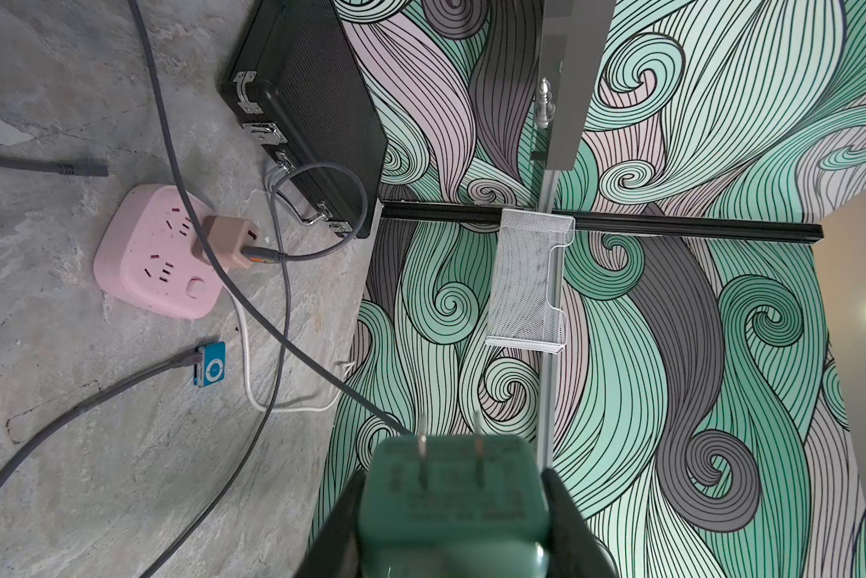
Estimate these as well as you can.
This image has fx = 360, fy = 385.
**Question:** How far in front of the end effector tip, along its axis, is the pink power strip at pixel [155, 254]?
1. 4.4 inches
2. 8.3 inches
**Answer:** 2. 8.3 inches

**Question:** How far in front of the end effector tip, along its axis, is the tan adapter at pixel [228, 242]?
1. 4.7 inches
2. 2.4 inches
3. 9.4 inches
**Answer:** 3. 9.4 inches

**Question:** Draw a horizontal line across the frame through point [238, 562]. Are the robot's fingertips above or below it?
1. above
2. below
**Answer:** 1. above

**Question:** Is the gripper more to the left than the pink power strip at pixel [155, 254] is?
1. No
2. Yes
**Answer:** 1. No

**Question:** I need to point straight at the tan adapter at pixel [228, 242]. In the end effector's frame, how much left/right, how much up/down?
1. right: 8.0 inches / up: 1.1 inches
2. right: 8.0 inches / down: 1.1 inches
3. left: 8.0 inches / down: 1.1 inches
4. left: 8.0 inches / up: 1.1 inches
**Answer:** 3. left: 8.0 inches / down: 1.1 inches

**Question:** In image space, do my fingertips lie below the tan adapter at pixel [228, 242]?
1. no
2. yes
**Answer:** 2. yes

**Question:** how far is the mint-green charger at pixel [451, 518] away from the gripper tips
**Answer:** 1.0 inches

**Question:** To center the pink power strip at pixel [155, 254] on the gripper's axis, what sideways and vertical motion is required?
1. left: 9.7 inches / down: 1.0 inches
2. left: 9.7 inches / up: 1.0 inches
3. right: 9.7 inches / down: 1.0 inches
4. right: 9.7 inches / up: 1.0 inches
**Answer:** 1. left: 9.7 inches / down: 1.0 inches

